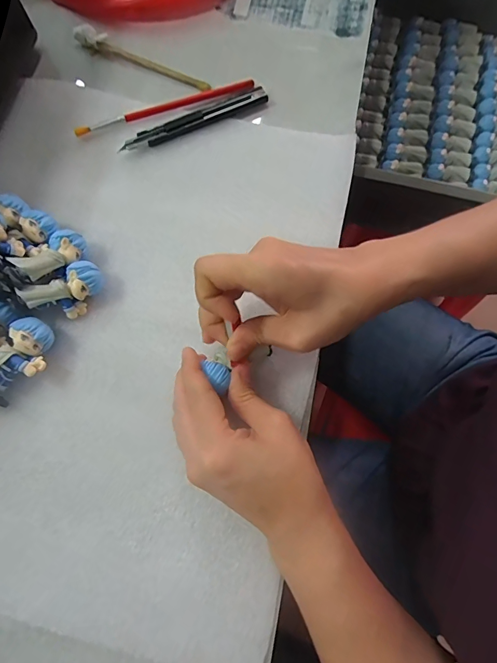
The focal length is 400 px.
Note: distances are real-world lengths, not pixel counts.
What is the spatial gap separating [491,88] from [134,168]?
600 mm

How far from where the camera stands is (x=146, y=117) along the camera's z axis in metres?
0.351

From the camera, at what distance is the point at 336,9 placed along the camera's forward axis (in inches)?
15.60

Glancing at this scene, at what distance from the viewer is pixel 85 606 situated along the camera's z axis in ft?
0.802

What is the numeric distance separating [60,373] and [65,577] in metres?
0.133

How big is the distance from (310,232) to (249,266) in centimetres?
12.6

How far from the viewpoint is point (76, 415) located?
0.281 m

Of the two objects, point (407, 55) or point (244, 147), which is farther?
point (407, 55)

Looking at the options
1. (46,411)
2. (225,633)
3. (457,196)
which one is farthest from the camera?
(457,196)

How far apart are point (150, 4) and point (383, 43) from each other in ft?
1.408

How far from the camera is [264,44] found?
1.249 ft

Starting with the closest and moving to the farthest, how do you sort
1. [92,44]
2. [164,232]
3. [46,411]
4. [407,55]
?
1. [46,411]
2. [164,232]
3. [92,44]
4. [407,55]

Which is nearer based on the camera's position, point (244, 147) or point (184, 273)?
point (184, 273)

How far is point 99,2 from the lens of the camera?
0.388 m

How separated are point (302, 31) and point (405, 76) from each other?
330 mm

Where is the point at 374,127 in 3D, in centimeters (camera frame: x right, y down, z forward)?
(18.6, -30.0, 58.5)

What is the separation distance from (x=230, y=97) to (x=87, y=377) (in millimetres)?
277

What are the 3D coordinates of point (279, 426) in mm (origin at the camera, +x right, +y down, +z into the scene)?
(18, 56, 234)

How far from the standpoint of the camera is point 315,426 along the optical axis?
56.0cm

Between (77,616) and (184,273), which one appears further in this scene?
(184,273)

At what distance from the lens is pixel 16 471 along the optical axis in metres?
0.272

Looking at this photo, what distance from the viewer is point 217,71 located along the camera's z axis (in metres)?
0.371

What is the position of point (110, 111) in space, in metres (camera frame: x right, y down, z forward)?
(-0.124, -0.199, 0.358)
